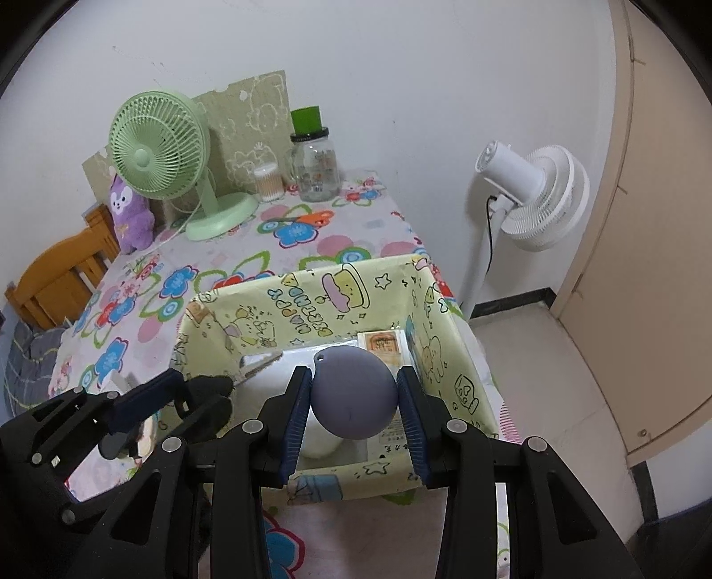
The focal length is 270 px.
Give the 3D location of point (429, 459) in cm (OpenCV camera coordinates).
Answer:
(2.2, 4.4, 6.8)

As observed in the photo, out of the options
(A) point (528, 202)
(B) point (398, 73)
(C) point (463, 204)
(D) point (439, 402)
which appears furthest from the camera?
(C) point (463, 204)

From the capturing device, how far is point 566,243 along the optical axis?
0.864m

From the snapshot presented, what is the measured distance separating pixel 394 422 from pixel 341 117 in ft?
1.968

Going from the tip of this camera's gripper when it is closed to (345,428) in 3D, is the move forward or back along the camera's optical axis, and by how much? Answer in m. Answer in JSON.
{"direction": "back", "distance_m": 0.019}

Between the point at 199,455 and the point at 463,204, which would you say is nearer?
the point at 199,455

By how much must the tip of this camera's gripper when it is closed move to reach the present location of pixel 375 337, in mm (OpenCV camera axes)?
(18, -7, 114)

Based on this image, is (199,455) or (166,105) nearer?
(199,455)

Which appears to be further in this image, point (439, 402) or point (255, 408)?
point (255, 408)

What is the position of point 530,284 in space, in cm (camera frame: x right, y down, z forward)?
(80.4, -9.3, 106.1)

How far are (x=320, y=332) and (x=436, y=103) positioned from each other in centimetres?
60.4

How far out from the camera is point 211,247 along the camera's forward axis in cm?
45.0

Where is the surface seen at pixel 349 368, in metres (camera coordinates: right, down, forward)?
(-0.002, 0.027, 0.116)

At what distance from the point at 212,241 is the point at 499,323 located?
3.871ft

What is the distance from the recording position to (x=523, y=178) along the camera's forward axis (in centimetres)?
47.2

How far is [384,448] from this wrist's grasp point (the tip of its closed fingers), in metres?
0.084

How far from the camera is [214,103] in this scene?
0.420 m

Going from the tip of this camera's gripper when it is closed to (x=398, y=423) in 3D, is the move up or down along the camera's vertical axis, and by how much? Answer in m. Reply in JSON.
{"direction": "down", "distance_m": 0.051}

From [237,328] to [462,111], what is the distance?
26.79 inches

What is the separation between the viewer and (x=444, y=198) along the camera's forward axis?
693 mm

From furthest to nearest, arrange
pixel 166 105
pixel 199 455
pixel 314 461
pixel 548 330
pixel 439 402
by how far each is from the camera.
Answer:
1. pixel 548 330
2. pixel 166 105
3. pixel 314 461
4. pixel 439 402
5. pixel 199 455

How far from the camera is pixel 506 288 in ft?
3.489

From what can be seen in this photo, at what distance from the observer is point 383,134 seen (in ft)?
1.802

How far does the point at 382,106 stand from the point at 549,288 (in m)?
1.139

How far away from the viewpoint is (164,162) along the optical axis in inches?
12.41

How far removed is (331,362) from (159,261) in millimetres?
527

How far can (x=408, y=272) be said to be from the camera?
21.5 centimetres
